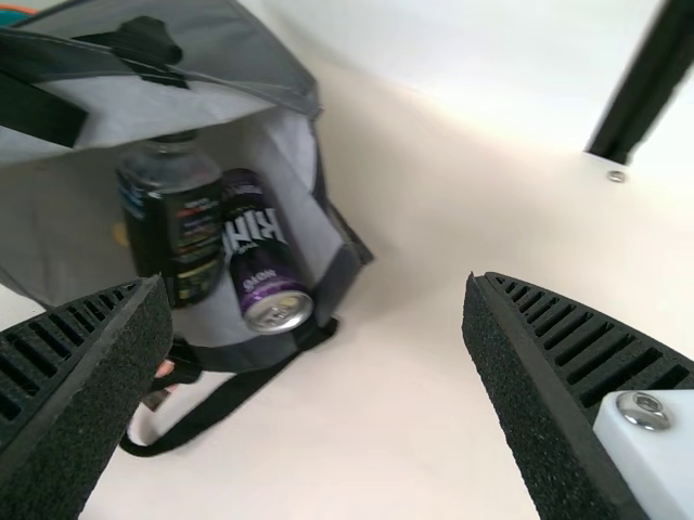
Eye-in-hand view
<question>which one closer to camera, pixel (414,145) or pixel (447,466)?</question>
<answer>Pixel (447,466).</answer>
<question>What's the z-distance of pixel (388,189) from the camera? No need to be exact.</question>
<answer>17 inches.</answer>
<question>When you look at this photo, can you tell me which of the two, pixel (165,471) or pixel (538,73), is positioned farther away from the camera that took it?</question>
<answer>Pixel (538,73).</answer>
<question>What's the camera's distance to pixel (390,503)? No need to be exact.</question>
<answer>12 inches.</answer>
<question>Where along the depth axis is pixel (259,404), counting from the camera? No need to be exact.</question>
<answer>13 inches.</answer>
